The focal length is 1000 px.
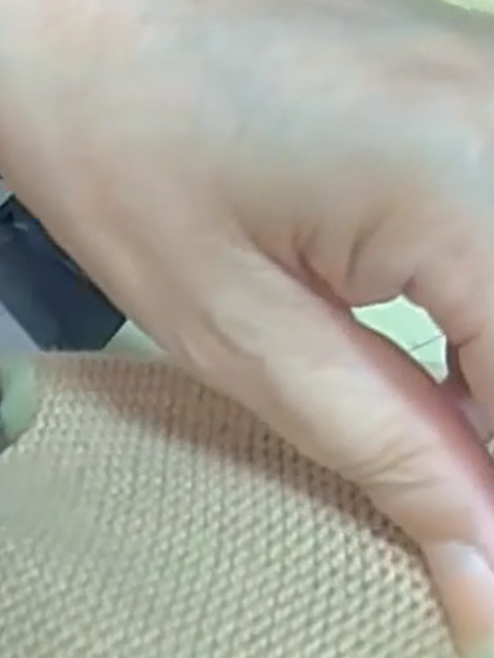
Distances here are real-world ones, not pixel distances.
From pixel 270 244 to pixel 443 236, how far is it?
0.076ft

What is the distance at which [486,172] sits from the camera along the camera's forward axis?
0.112 metres

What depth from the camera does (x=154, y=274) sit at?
0.133m

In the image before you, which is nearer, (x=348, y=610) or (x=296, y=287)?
(x=296, y=287)

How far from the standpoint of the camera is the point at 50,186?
134 millimetres

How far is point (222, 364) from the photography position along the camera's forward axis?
0.137m

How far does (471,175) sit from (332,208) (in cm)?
1.7

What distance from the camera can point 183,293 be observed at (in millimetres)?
132

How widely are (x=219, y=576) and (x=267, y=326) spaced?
0.136 feet

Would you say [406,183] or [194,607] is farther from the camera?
[194,607]

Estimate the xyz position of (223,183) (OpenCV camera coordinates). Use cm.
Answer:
(-0.3, -1.8, 12.2)

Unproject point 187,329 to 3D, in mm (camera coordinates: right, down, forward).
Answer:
(-8, 0, 135)

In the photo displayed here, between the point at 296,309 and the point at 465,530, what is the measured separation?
3.9 centimetres

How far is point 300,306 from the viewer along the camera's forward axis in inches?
5.21

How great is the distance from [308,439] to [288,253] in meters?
0.028

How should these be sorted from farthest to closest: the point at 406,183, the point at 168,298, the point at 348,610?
the point at 348,610, the point at 168,298, the point at 406,183

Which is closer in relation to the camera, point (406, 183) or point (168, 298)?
point (406, 183)

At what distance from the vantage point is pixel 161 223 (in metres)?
0.128

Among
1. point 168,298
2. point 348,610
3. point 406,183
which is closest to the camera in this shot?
point 406,183

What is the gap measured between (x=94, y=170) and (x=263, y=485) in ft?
0.183

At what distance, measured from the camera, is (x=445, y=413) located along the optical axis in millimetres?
140

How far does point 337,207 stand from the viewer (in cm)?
11.7

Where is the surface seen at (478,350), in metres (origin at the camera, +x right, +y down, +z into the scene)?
(0.028, 0.002, 0.121)
